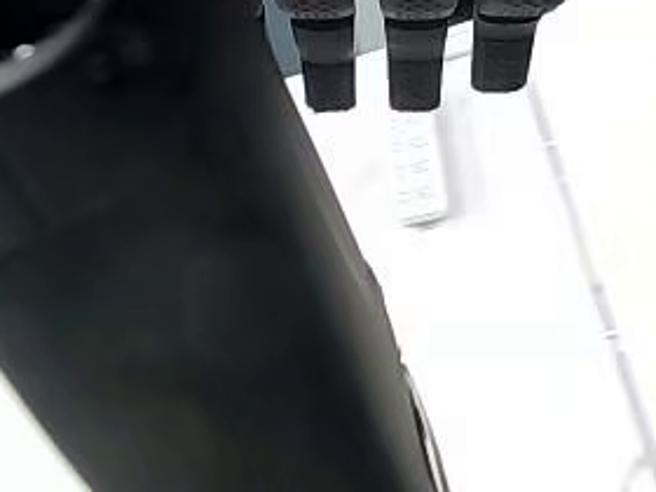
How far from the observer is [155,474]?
0.066 metres

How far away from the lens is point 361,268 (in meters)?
0.070

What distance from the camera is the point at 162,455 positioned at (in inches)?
2.55

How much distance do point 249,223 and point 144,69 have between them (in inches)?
0.56

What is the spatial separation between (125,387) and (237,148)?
0.022m

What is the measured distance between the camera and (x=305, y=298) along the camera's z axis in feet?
0.198

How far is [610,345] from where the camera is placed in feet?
2.495

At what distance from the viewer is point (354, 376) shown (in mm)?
66

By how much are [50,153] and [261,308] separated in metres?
0.020

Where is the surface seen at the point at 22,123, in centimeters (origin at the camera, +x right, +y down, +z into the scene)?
(-2.1, -0.8, 4.8)

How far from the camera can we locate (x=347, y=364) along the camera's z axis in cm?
6.5

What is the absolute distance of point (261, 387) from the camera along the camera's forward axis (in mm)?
62

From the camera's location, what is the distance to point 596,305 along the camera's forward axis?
781 millimetres

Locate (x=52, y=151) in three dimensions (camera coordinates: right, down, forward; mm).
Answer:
(-19, -7, 49)

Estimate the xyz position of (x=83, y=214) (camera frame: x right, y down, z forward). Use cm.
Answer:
(-1.8, -0.2, 5.2)
